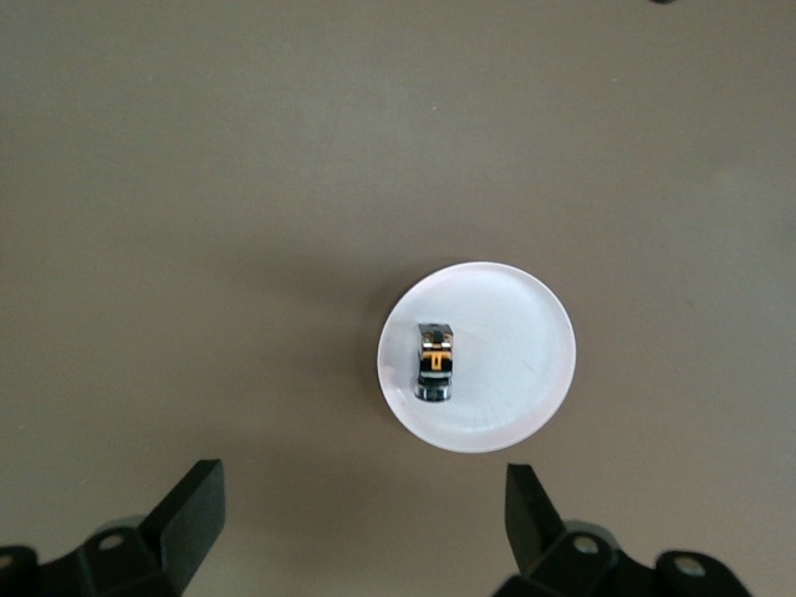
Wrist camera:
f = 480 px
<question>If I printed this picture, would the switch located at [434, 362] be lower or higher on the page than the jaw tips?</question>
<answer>Higher</answer>
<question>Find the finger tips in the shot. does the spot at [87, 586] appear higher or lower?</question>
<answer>Lower</answer>
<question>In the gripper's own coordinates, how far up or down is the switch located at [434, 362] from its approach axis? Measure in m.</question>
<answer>0.026 m down</answer>
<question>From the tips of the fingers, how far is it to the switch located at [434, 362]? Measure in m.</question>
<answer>About 0.266 m</answer>
